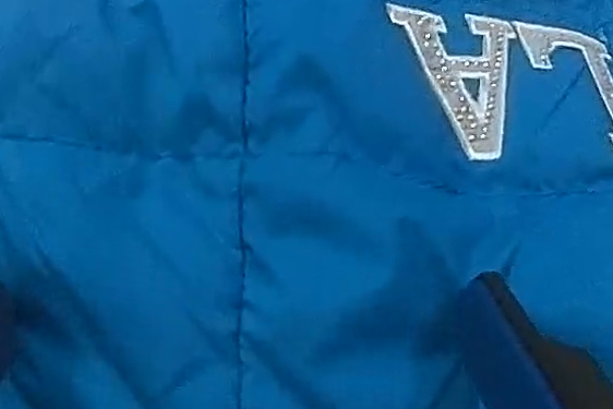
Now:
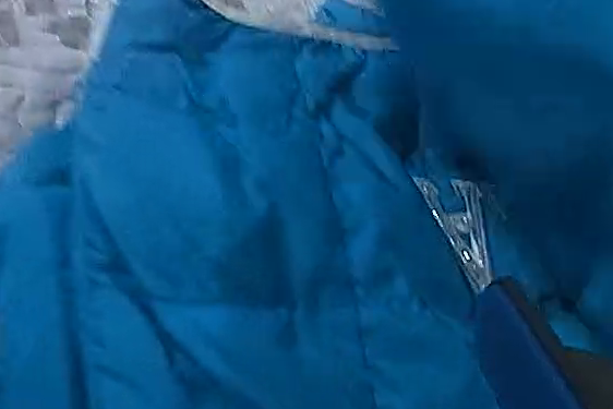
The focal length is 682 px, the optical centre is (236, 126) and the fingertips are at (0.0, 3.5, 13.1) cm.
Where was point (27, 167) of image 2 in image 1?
out of view
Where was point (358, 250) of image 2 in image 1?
[259, 86]
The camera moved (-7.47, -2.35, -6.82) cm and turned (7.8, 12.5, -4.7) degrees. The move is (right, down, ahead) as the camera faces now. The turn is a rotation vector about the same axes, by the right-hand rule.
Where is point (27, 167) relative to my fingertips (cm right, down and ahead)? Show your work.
Match in image 1: out of view, so can't triangulate
Estimated depth ~ 23.4 cm
Right of the camera ~ -7.4 cm
Down from the camera ~ 1.5 cm
From the fingertips = (right, down, depth) - fingertips = (-7.4, 1.5, 23.4) - (0.0, 3.5, 13.1) = (-7.4, -2.0, 10.3) cm
Between the fingers? no
